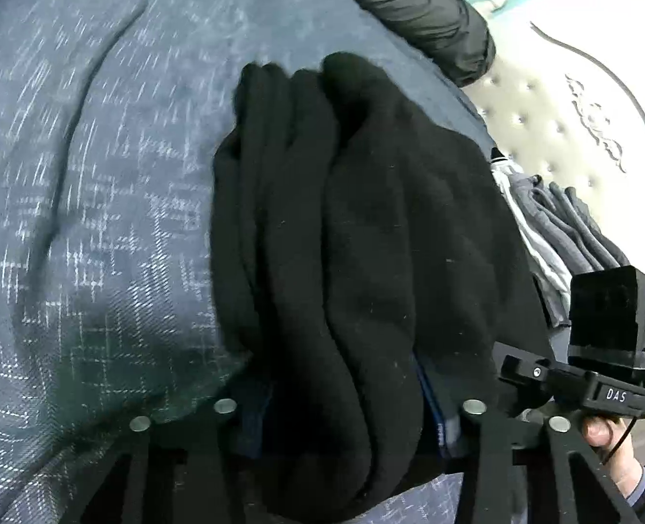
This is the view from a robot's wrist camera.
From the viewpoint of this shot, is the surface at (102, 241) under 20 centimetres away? Yes.
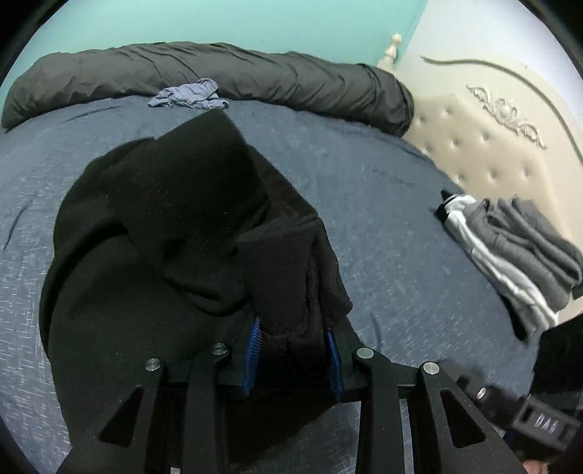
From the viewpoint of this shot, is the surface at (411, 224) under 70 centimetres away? Yes.
